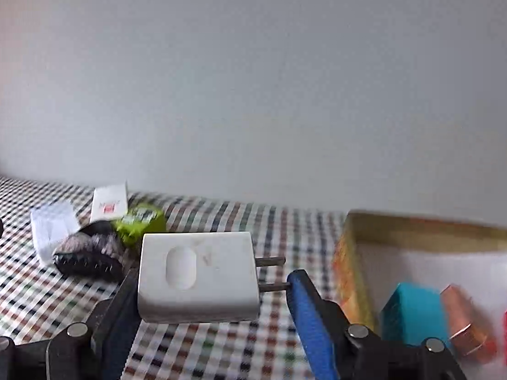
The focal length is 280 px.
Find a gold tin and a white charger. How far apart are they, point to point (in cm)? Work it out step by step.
Gold tin: pixel (354, 253), depth ≈ 18.3 cm
White charger: pixel (199, 275), depth ≈ 10.3 cm
Gap in the image plane ≈ 10.7 cm
Depth gap = 18.3 - 10.3 = 8.0 cm
Straight-line distance = sqrt(gap in the image plane^2 + depth gap^2) = sqrt(10.7^2 + 8.0^2) = 13.4 cm
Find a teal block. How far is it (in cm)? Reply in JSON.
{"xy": [416, 319], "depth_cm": 13.1}
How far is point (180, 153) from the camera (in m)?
0.334
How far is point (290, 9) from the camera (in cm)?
22.8
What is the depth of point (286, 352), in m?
0.168
